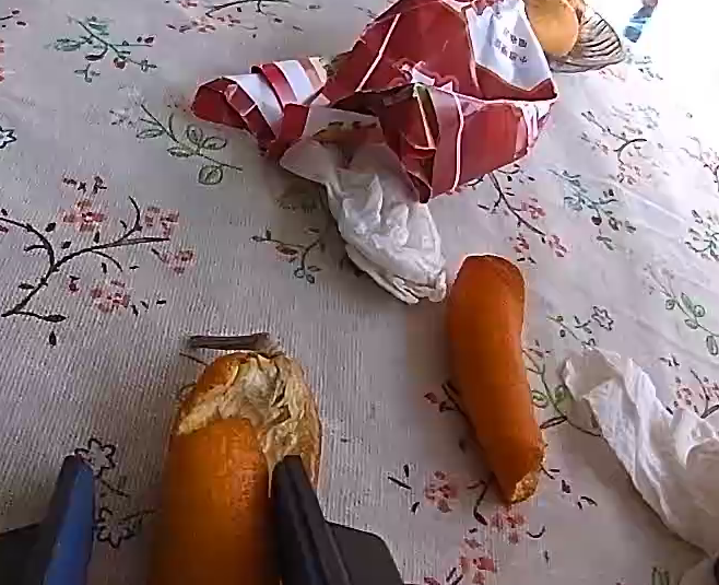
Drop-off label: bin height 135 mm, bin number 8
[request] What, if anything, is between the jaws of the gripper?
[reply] A smooth orange object with a papery, tan, stemmed end is between the jaws, though a firm grip isn't clear.
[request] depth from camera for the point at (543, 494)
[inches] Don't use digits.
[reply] six inches
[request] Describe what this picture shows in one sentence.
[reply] A gripper reaches over a floral tablecloth scattered with curved orange pieces, crumpled white tissues and a crumpled red and white wrapper.
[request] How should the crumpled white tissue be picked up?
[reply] Pinch it lightly so it doesn't tear.
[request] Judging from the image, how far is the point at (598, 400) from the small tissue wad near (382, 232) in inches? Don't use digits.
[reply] three inches
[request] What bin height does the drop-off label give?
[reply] 135 mm
